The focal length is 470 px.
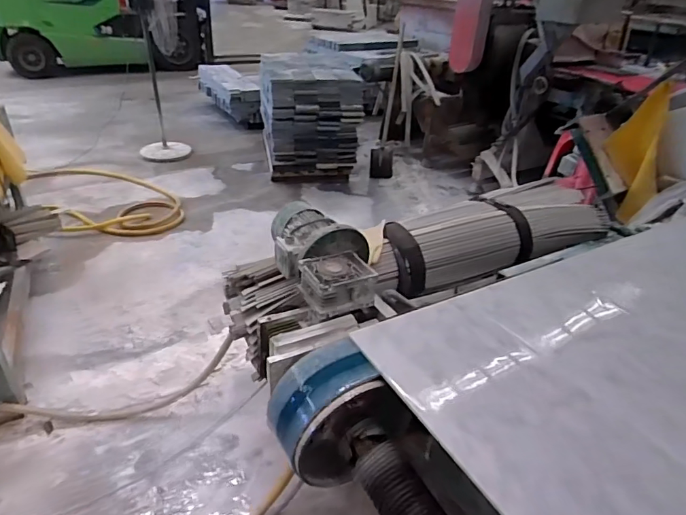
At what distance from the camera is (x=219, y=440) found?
5.039ft

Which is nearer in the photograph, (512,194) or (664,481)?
(664,481)

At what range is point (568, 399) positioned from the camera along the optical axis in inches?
33.51

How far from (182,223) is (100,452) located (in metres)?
1.457

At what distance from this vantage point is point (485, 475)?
27.52 inches

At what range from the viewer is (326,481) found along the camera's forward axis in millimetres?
926

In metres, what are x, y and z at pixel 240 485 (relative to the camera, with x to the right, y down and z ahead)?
(-0.320, 0.708, 1.439)

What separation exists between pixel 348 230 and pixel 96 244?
1.851 metres

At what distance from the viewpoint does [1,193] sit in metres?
1.812

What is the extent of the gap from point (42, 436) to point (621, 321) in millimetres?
1736

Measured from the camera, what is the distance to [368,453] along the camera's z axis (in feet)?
2.831

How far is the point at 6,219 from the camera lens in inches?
81.09

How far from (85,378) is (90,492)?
455 mm

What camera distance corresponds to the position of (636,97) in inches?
60.06

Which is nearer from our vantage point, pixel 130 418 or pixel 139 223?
pixel 130 418

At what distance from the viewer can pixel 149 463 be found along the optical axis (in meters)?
1.462

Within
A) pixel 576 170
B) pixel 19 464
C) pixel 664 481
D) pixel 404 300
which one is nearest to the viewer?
pixel 664 481

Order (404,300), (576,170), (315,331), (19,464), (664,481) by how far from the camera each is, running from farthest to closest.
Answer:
(576,170) → (19,464) → (404,300) → (315,331) → (664,481)

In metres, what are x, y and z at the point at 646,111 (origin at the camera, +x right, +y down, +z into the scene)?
(0.940, -0.454, 1.511)

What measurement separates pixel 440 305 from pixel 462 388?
0.238m

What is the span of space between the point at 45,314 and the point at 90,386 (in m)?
0.409

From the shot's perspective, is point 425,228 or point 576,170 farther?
point 576,170

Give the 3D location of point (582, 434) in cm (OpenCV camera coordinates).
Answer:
(38.6, 28.7, 77.7)
